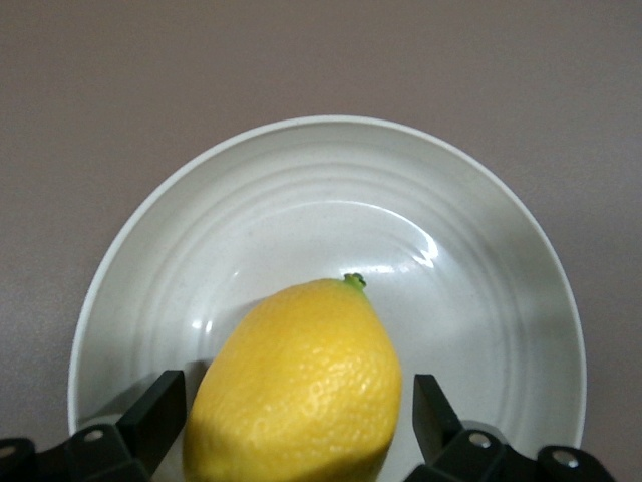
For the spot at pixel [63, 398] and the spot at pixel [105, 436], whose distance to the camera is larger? the spot at pixel [63, 398]
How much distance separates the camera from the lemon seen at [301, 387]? about 10.4cm
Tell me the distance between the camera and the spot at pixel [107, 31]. about 17.1cm
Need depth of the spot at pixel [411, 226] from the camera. about 17.5cm
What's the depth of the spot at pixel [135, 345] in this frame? about 14.4cm
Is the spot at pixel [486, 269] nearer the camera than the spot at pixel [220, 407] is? no
